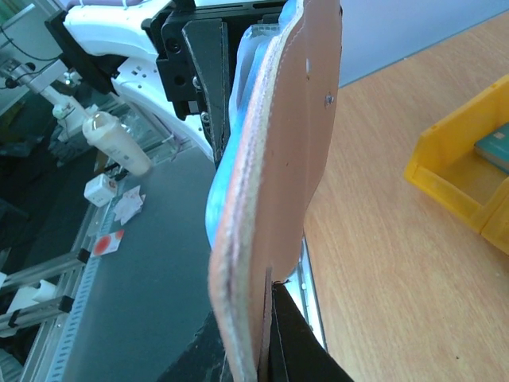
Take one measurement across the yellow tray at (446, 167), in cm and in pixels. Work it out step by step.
Physical size ≈ 10.8 cm
Edges: (408, 164), (491, 164)
Size in pixels = 491 − 408 = 83 px
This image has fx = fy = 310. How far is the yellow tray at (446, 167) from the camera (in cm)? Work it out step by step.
Depth = focal length × physical size ÷ size in pixels = 310 × 10.8 ÷ 83 = 40.3 cm
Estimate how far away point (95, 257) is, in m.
0.706
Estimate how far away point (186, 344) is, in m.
0.463
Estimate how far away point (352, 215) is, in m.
0.466
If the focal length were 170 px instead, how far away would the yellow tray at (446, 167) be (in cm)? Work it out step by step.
Depth = focal length × physical size ÷ size in pixels = 170 × 10.8 ÷ 83 = 22.1 cm
